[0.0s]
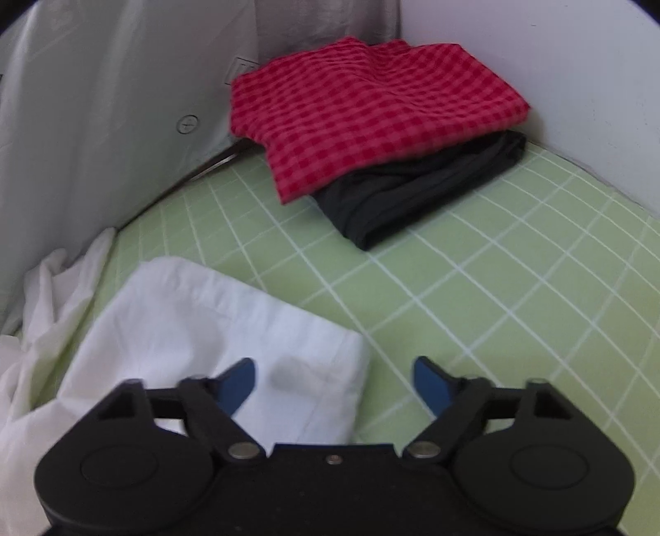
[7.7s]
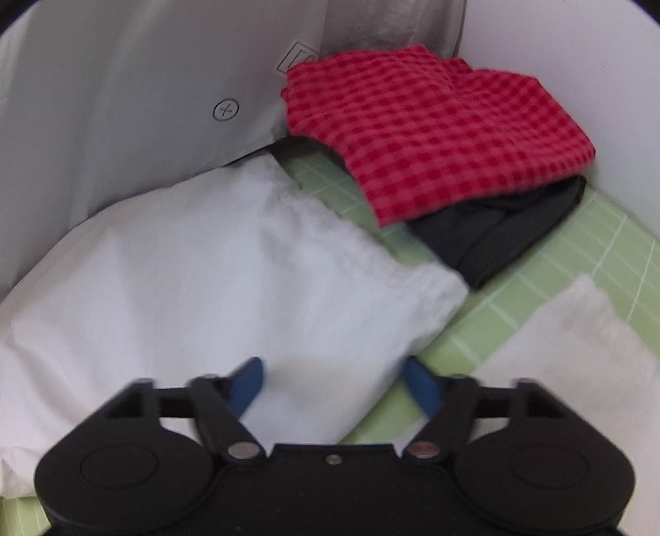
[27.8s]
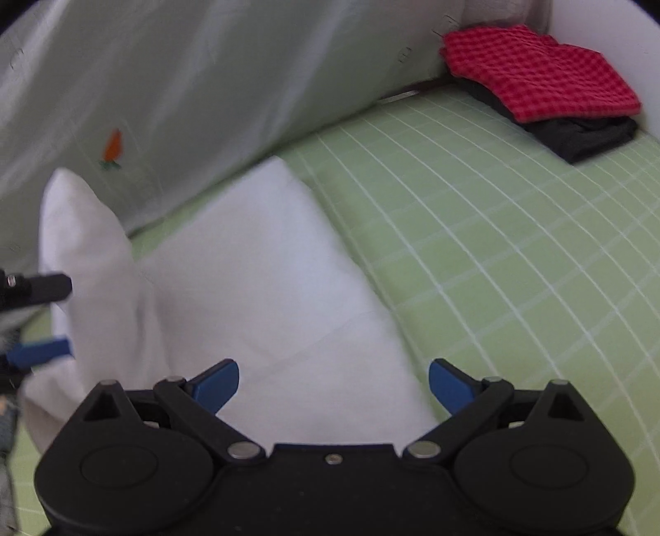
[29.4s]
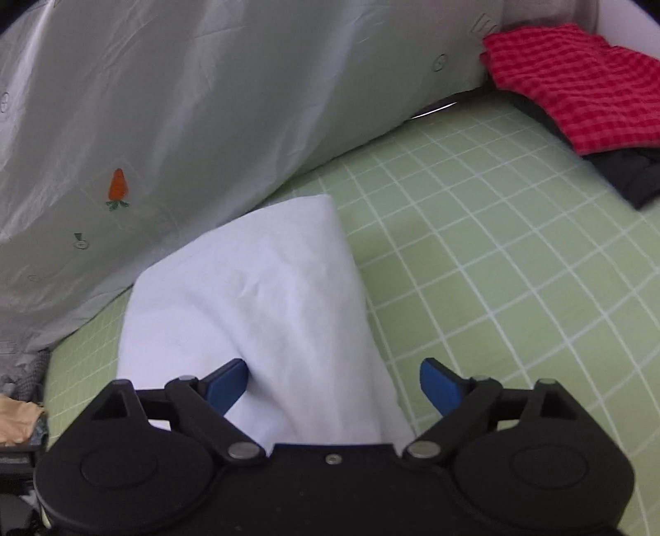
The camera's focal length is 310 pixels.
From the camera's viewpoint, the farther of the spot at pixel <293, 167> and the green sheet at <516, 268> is the spot at pixel <293, 167>.
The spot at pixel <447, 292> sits 21.3 centimetres from the camera.
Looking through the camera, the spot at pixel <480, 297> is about 19.7 centimetres away.
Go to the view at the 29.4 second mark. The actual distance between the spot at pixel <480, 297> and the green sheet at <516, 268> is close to 3.8 centimetres.
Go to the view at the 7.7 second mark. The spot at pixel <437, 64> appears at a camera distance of 24.7 centimetres.
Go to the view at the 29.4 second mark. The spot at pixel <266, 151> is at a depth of 34.4 centimetres.
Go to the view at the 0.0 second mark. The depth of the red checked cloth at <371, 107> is 21.6 centimetres.
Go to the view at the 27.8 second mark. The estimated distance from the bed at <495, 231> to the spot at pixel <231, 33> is 35.6 centimetres.
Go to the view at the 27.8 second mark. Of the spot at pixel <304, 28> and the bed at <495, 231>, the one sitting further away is the spot at pixel <304, 28>.
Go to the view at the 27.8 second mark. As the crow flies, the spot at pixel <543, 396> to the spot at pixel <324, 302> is 16.5 centimetres.
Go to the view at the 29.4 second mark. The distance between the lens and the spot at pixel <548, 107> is 21.9 centimetres.
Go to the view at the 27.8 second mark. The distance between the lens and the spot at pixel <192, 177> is 39.2 centimetres.
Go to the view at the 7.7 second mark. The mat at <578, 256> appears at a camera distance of 19.7 centimetres.
